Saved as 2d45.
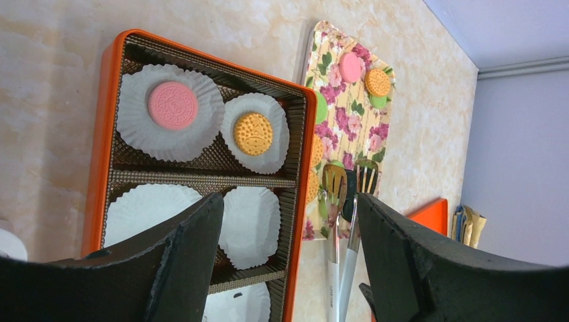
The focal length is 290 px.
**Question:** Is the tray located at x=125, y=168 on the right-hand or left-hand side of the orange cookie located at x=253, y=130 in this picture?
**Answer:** Left

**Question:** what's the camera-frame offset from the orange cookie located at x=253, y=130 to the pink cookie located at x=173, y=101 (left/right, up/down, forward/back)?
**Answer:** Left: 6.7 centimeters / up: 2.1 centimeters / back: 6.0 centimeters

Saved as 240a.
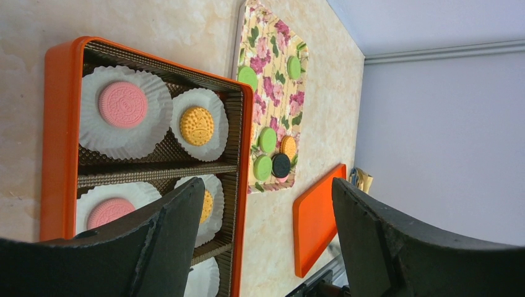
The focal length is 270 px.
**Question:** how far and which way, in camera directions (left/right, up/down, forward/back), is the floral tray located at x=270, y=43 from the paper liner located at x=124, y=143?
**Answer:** Right: 14.6 centimeters / up: 17.8 centimeters / forward: 20.1 centimeters

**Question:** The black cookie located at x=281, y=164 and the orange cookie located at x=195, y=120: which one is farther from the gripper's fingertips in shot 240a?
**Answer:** The black cookie

